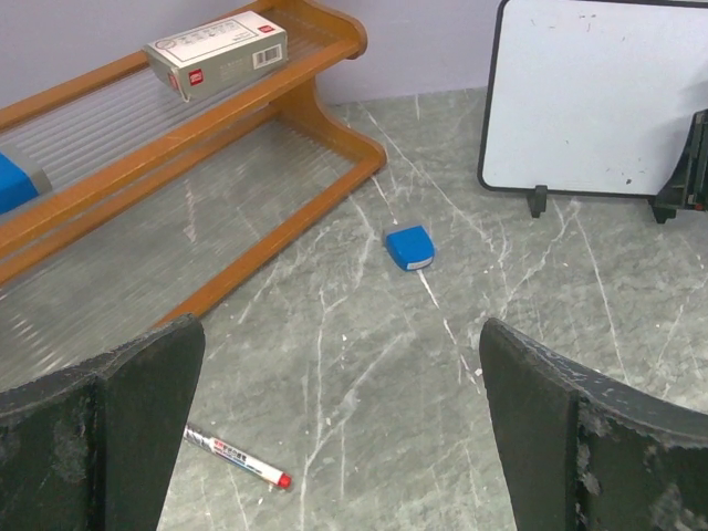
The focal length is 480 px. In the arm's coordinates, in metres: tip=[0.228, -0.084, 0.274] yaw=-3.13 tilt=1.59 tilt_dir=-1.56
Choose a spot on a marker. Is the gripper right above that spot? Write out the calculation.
Marker: pixel (273, 476)
Where the gripper would land: (327, 523)
Error right in the image ≈ -0.043 m
Error up in the image ≈ 0.029 m
Image right, in the arm's axes = (cos(yaw), sin(yaw)) = (cos(-3.13), sin(-3.13)) = (-1.000, -0.012)
Image up, in the arm's axes = (-sin(yaw), cos(yaw)) = (0.012, -1.000)
Move = error right × image right + error up × image up = -0.043 × (-1.000, -0.012) + 0.029 × (0.012, -1.000) = (0.043, -0.028) m
New position = tip + move = (0.228, -0.084) + (0.043, -0.028) = (0.271, -0.112) m
Length of the move = √(0.043² + (-0.028)²) = 0.051 m
Lined up (within 0.02 m)? 0.051 ≥ 0.02, so no
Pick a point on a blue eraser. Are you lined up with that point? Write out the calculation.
Blue eraser: pixel (407, 240)
Where the gripper would land: (327, 523)
Error right in the image ≈ 0.072 m
Error up in the image ≈ 0.270 m
Image right, in the arm's axes = (cos(yaw), sin(yaw)) = (cos(-3.13), sin(-3.13)) = (-1.000, -0.012)
Image up, in the arm's axes = (-sin(yaw), cos(yaw)) = (0.012, -1.000)
Move = error right × image right + error up × image up = 0.072 × (-1.000, -0.012) + 0.270 × (0.012, -1.000) = (-0.069, -0.271) m
New position = tip + move = (0.228, -0.084) + (-0.069, -0.271) = (0.159, -0.355) m
Length of the move = √((-0.069)² + (-0.271)²) = 0.280 m
Lined up (within 0.02 m)? 0.280 ≥ 0.02, so no
